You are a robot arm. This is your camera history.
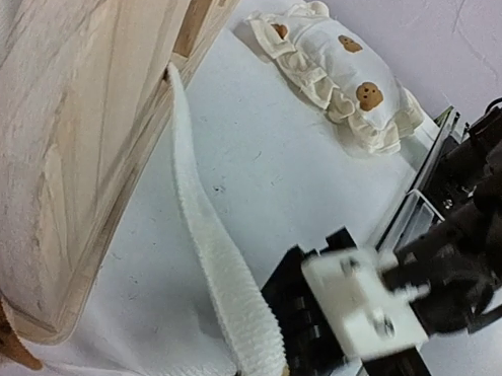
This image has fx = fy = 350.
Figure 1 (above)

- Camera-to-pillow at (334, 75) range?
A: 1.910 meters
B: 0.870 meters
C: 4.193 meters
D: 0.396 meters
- D
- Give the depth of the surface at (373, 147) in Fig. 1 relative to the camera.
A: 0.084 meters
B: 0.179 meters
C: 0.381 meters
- C
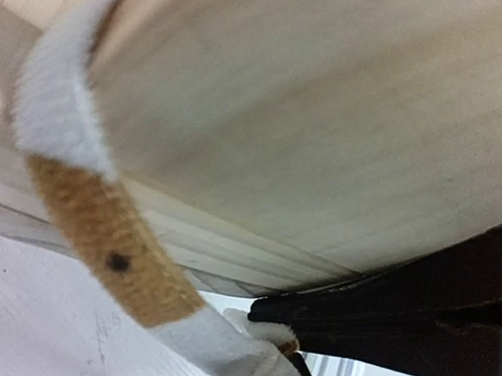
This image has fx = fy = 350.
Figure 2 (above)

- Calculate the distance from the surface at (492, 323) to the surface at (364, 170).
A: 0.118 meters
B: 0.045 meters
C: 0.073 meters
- C
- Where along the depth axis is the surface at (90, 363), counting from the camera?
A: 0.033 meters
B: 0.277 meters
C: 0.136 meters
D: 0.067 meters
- C
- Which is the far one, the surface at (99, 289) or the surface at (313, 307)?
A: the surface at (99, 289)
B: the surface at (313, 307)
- A
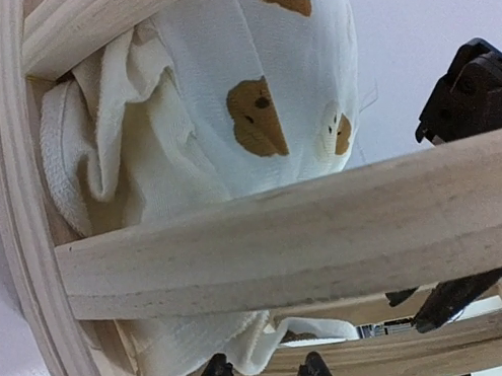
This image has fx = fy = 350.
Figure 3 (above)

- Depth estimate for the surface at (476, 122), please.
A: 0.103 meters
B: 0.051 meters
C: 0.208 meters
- A
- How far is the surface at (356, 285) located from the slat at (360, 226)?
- 0.012 meters
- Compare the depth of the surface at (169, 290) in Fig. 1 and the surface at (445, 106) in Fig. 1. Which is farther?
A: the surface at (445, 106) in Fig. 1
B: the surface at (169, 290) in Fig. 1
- A
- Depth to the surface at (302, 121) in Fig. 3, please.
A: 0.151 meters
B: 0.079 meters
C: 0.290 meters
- A
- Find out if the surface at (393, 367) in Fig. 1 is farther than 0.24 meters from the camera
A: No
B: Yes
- A
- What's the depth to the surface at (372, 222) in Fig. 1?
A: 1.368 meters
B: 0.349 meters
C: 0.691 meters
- B
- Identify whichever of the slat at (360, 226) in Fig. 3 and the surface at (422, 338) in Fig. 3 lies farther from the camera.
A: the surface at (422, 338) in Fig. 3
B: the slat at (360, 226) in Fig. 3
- A
